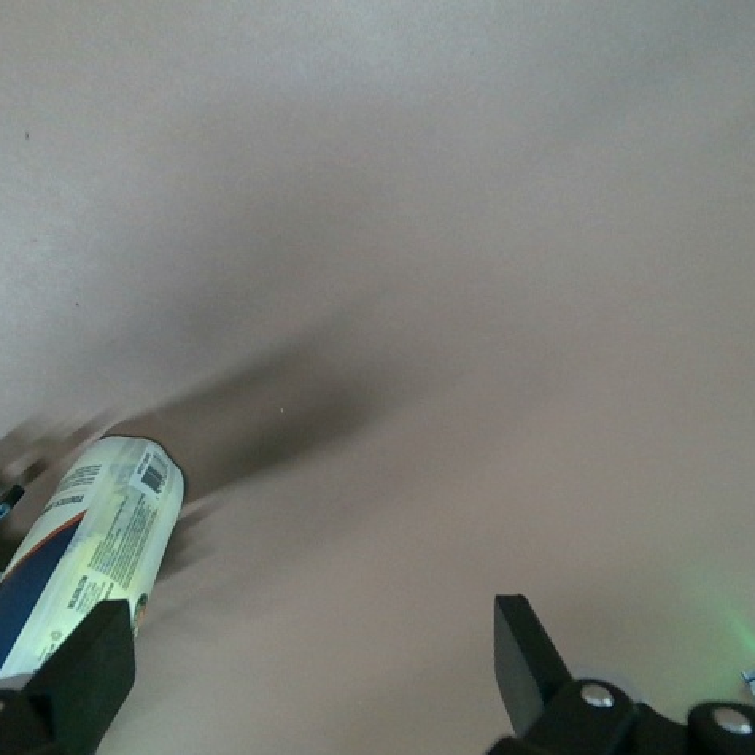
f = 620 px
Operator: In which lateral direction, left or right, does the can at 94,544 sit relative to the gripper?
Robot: Left
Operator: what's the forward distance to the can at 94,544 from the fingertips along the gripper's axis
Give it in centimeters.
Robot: 14.4 cm
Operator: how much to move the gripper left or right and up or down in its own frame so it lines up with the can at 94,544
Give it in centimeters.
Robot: Left 12.0 cm; down 3.8 cm
